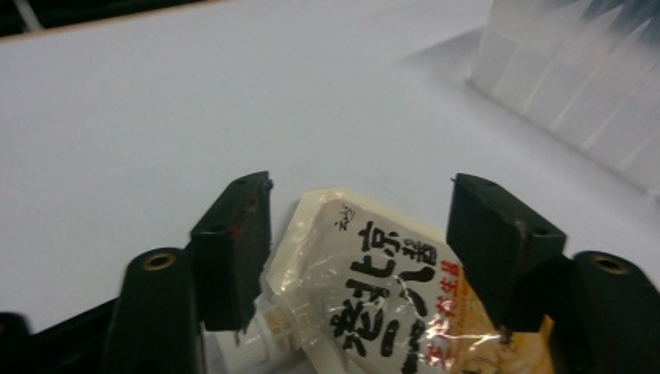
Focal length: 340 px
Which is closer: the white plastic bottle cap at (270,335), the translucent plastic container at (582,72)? The white plastic bottle cap
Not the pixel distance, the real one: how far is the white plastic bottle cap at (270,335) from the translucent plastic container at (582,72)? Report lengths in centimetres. 24.5cm
